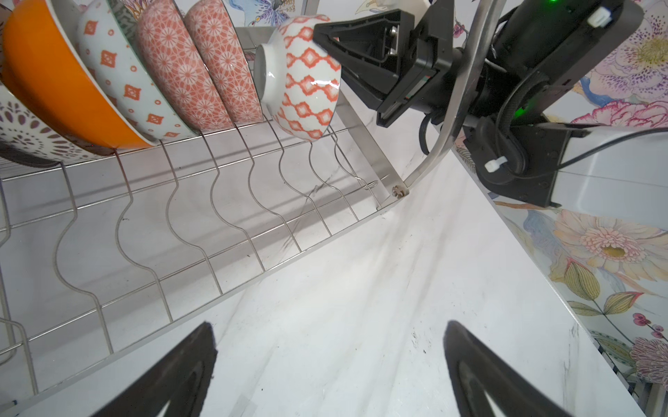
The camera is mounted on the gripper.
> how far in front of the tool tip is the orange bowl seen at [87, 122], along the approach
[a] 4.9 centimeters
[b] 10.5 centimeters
b
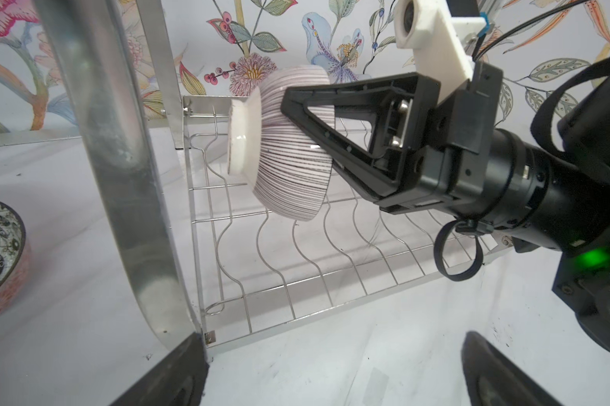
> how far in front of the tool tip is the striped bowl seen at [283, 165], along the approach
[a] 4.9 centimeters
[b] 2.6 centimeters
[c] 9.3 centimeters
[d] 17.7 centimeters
c
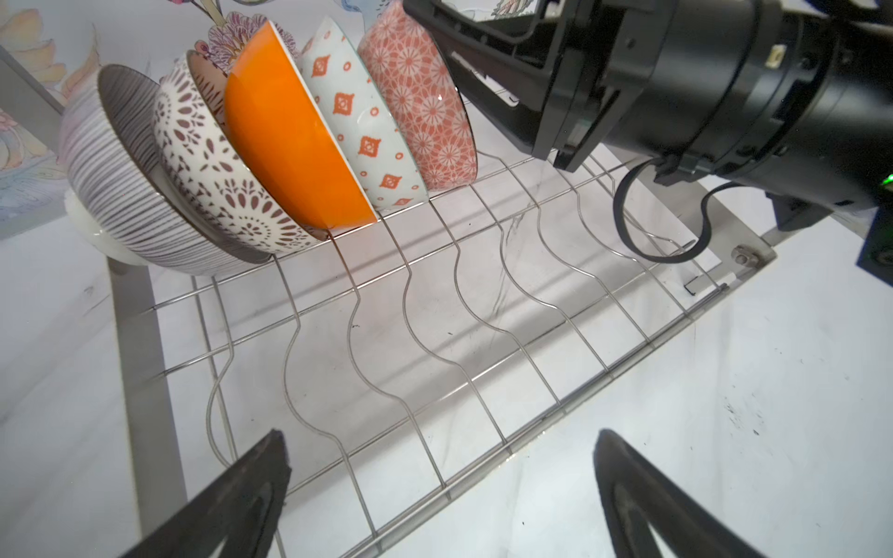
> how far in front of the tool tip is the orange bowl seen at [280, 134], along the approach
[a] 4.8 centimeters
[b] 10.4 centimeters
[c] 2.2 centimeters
b
